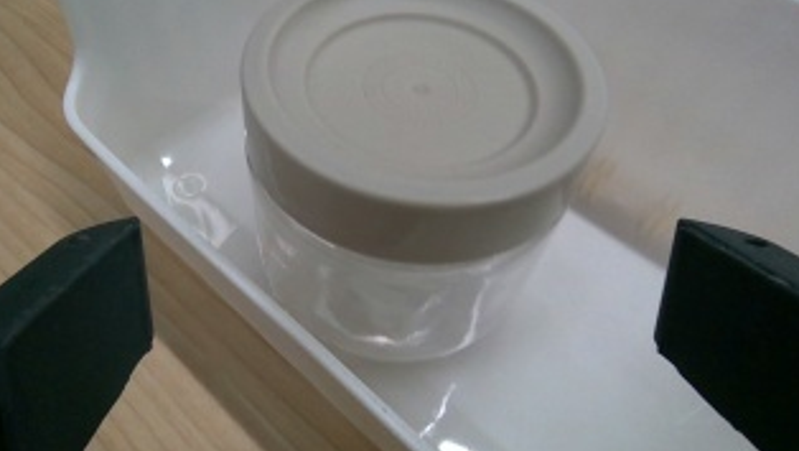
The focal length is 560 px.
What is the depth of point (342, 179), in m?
0.100
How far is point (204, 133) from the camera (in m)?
0.224
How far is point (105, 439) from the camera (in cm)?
15.6
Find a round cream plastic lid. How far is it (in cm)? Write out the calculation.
Pixel: (423, 87)
Opposite edges: (245, 115), (604, 115)
Apparent size = 604 − 245 = 359 px
Real size ≈ 7.3 cm
Distance from the camera = focal length × real size / apparent size = 560 × 7.3 / 359 = 11.4 cm
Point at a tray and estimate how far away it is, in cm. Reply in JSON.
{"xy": [553, 421], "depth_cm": 16.3}
